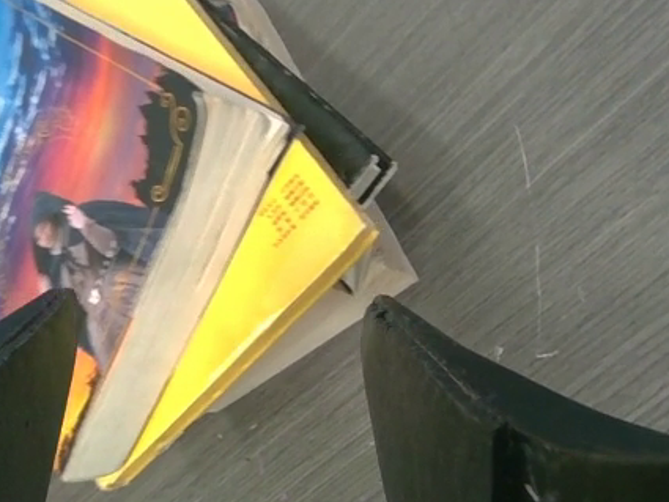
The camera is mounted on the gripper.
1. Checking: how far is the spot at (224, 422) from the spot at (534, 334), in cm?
Around 15.9 centimetres.
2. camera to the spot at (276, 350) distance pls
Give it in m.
Around 0.326 metres.
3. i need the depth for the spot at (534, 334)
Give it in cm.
Around 28.1 centimetres.
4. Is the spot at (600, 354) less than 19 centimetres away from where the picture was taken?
No.
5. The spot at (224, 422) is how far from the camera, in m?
Around 0.347 metres.
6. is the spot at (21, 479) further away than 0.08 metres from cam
Yes.
